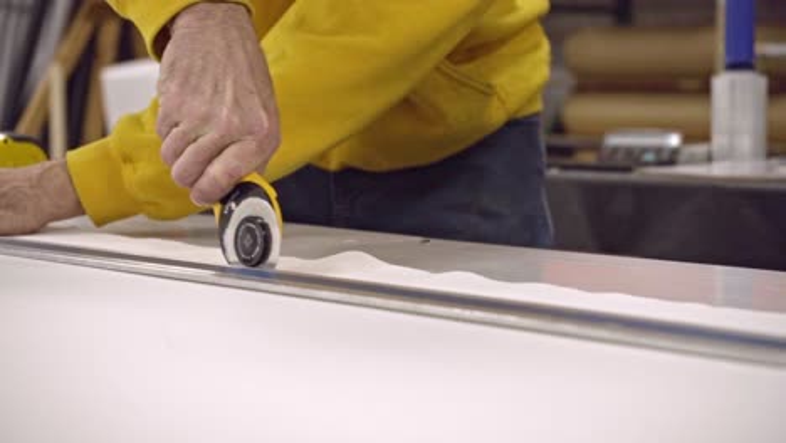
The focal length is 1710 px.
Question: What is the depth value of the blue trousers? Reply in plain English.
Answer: From where the picture was taken, the blue trousers is about 1.93 metres away.

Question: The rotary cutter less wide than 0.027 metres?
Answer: Nope.

